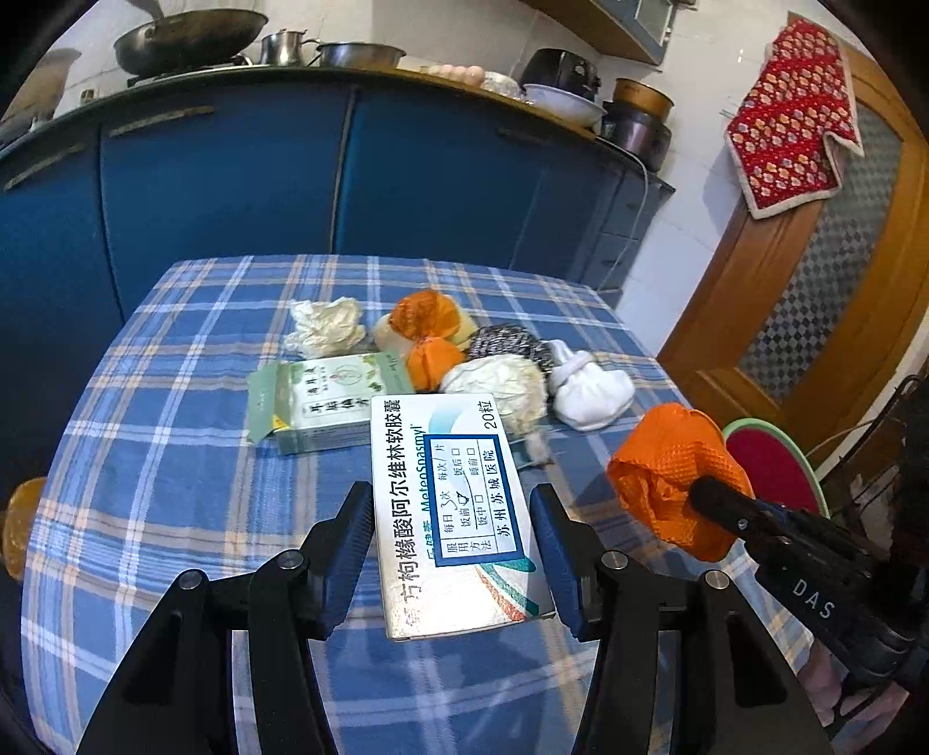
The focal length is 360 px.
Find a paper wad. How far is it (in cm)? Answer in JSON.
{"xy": [326, 326], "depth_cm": 20.9}
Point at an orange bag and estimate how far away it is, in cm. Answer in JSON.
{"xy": [427, 337], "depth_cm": 24.7}
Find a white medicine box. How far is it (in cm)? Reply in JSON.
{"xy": [453, 511], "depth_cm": 10.9}
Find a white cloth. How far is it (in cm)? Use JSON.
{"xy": [587, 389], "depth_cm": 25.1}
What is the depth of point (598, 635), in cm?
6.1
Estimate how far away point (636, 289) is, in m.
1.34
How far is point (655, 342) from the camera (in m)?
1.36
